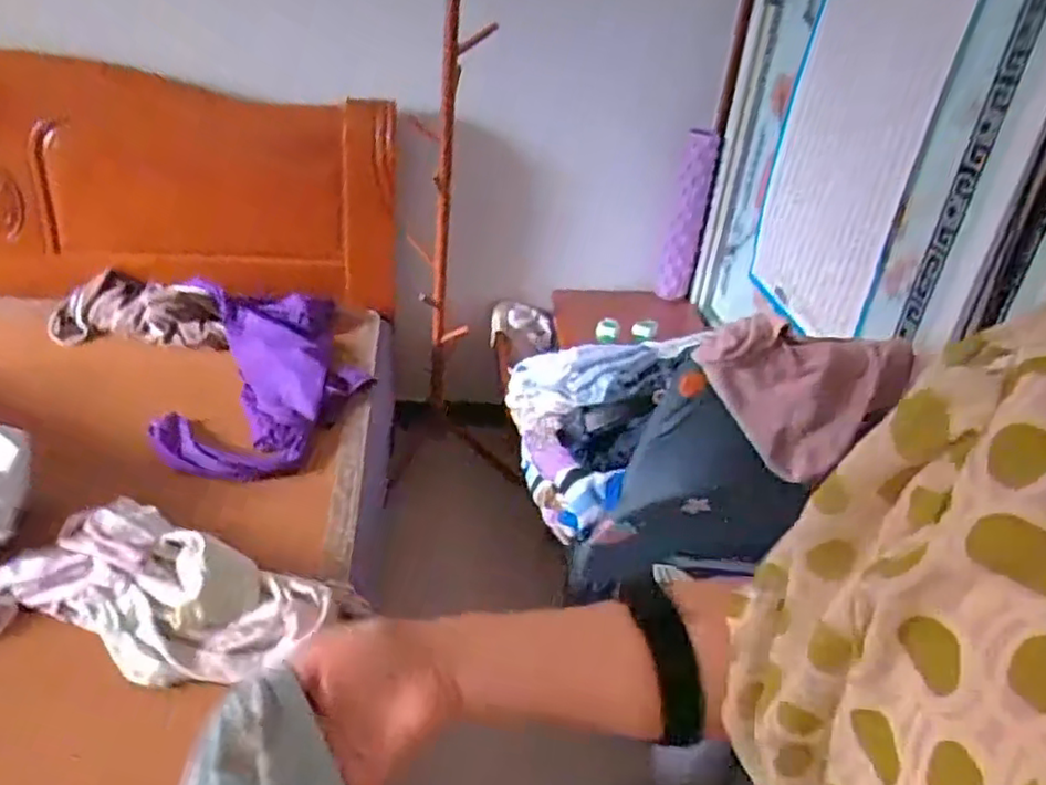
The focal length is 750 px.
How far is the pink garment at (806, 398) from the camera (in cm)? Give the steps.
Edge pixels: (905, 340), (773, 473)
Real size ≈ 26.1 cm
Apparent size = √((905 − 773)² + (473 − 340)²) = 187 px
Depth = focal length × real size ÷ apparent size = 750 × 26.1 ÷ 187 = 104.7 cm
